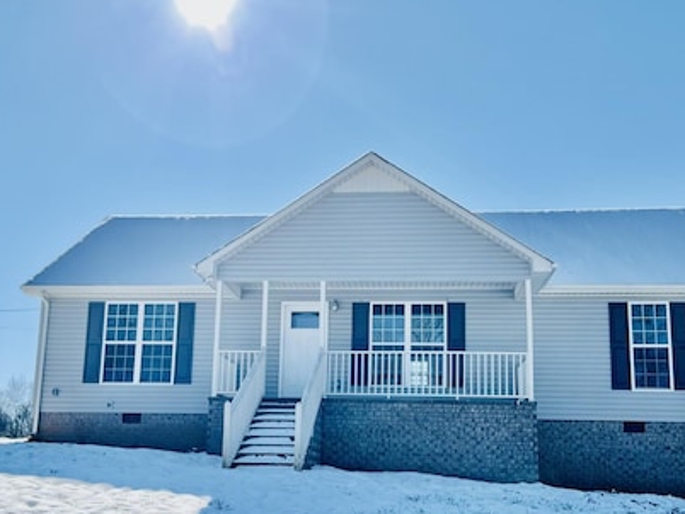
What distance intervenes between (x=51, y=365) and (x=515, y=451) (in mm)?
10067

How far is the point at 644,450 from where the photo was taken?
1446 centimetres

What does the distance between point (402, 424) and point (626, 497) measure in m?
3.98

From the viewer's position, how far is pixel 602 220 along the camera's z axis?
18.5 meters

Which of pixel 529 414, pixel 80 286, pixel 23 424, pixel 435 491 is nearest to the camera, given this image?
pixel 435 491

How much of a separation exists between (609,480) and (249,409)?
733 cm

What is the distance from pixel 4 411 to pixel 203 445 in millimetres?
51542

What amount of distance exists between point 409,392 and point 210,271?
4.68 metres

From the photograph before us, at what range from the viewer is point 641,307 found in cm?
1526

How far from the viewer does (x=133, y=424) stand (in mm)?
15348

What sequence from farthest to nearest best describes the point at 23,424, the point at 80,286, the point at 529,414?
1. the point at 23,424
2. the point at 80,286
3. the point at 529,414

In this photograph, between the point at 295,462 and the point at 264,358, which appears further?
the point at 264,358

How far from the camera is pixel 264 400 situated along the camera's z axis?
48.6ft

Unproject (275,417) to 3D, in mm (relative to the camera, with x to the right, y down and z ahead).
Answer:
(-1301, 3113, 13773)

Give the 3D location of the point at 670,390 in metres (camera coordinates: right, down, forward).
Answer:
(6.64, 2.72, 14.72)

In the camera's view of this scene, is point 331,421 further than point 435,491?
Yes

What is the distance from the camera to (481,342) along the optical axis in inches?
600

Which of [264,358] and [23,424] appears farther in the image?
[23,424]

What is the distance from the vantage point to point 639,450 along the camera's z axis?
14.5 meters

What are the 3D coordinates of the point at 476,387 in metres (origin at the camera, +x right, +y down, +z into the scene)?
(2.74, 2.69, 14.83)

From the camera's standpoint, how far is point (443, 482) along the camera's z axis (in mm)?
12021

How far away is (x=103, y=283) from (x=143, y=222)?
12.8 ft

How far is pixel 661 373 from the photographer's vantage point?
1486cm
